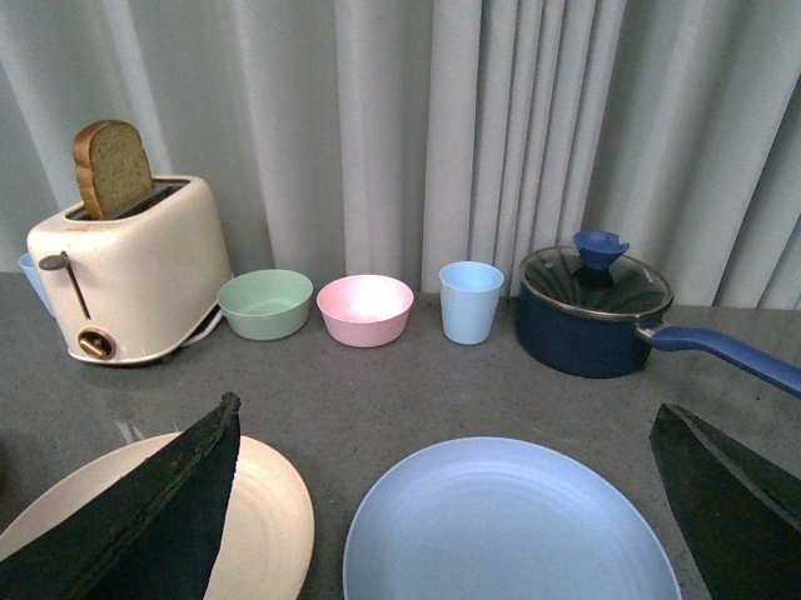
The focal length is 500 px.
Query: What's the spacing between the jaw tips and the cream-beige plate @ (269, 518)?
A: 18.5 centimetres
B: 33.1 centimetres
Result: B
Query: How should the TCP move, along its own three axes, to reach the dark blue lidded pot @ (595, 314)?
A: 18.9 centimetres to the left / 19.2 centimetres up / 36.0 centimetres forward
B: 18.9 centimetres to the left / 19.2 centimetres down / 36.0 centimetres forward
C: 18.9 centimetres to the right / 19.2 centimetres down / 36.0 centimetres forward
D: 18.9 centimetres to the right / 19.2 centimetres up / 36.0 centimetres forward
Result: C
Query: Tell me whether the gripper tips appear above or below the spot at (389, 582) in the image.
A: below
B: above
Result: B
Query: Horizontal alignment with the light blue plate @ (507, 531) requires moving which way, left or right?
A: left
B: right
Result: B
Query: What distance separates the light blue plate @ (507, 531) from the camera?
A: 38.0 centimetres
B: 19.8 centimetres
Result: A
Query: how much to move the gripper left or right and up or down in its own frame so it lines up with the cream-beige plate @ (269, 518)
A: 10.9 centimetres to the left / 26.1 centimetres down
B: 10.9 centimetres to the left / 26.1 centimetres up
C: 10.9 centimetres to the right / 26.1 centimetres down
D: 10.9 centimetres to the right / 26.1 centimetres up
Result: A
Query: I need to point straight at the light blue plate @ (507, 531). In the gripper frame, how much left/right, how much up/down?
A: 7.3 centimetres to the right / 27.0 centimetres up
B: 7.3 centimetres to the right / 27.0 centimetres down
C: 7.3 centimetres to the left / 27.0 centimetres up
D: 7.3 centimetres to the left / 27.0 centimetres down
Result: B
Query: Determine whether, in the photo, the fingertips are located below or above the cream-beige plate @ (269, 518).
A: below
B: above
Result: B
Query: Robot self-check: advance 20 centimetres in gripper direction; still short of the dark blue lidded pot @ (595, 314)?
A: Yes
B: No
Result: A
